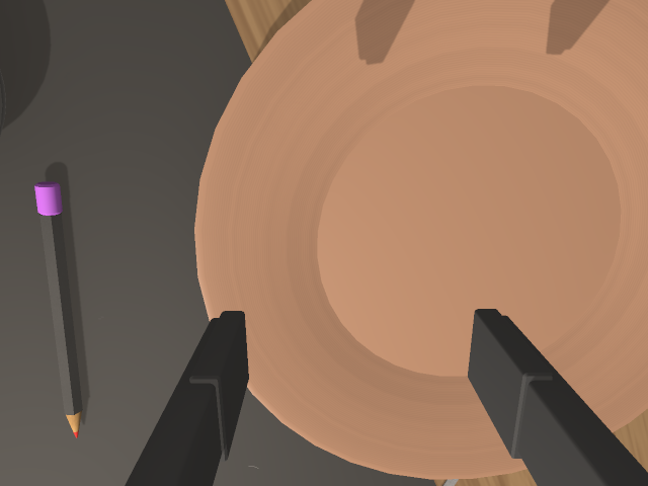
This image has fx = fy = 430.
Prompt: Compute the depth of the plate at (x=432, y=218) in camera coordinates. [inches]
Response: approximately 8.1 inches

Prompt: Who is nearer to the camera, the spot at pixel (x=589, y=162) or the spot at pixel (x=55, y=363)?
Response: the spot at pixel (x=589, y=162)

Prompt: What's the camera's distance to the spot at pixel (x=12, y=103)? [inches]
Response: approximately 7.5 inches

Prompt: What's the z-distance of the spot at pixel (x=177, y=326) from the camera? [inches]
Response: approximately 8.8 inches

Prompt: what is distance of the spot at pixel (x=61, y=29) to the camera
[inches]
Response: approximately 7.1 inches

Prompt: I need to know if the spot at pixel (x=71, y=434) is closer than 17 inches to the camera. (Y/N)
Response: Y

